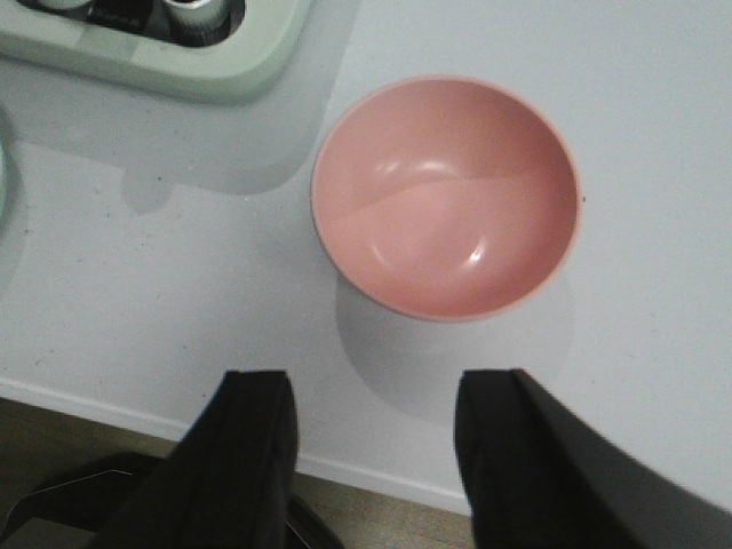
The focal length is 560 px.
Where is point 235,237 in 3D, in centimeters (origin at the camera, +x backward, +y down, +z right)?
(-33.9, -1.4, -7.7)

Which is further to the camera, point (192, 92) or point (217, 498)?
point (192, 92)

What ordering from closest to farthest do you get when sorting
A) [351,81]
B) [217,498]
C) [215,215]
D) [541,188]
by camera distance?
1. [217,498]
2. [541,188]
3. [215,215]
4. [351,81]

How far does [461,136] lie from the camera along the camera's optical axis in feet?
1.112

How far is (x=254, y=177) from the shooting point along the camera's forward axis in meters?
0.350

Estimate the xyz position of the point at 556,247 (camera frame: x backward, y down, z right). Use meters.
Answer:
(-0.279, -0.007, 0.096)

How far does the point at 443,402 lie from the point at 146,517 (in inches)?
9.91

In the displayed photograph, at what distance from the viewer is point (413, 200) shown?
13.03 inches

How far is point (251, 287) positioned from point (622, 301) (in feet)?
0.714

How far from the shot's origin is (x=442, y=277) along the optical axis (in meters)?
0.324

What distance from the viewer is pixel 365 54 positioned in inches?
14.79

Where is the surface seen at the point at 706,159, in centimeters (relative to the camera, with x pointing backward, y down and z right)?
(-35.7, -6.4, 21.6)

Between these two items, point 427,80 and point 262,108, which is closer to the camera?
point 427,80

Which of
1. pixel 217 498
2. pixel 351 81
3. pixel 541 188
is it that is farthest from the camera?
pixel 351 81

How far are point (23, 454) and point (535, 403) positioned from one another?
4.076 ft

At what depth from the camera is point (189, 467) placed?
3.46 inches

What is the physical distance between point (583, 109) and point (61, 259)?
1.101 feet

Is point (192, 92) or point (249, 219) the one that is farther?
point (249, 219)

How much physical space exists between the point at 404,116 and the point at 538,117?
0.075 metres

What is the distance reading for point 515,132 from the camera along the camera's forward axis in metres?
0.319

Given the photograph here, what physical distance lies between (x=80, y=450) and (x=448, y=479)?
0.999 meters

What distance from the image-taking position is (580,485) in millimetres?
73

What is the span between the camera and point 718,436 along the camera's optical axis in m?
0.311
